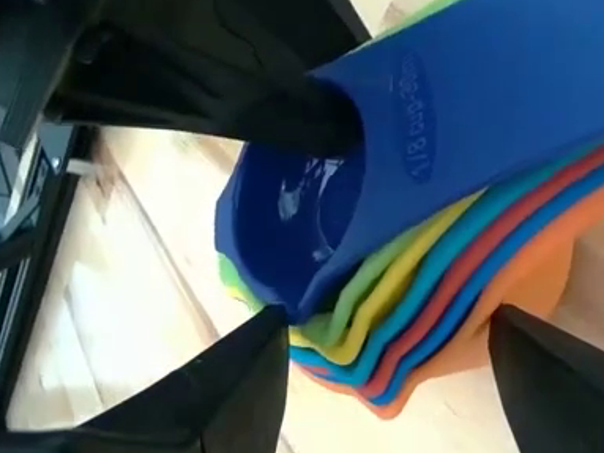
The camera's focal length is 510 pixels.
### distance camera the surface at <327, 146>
That's 5 inches.

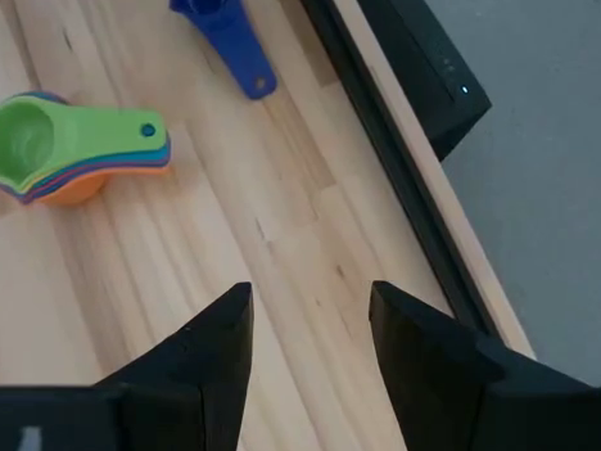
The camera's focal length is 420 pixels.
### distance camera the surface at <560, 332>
That's 43 inches.

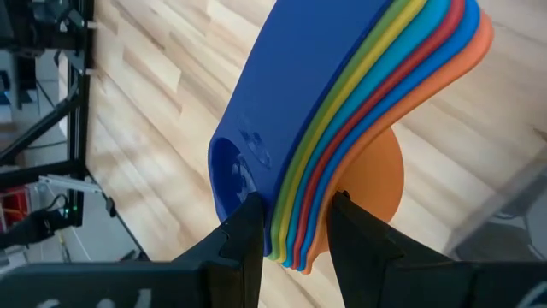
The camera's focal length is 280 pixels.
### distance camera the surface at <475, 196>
That's 9 inches.

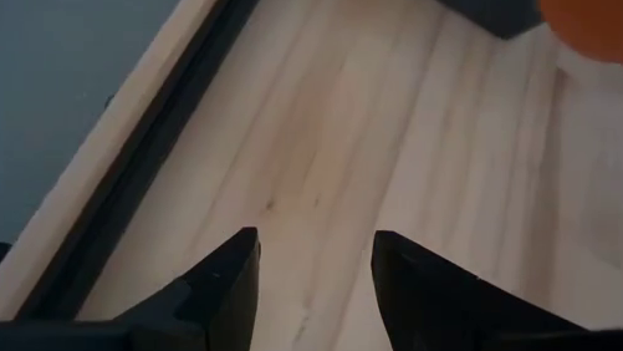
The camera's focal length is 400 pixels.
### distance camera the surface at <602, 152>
That's 14 inches.

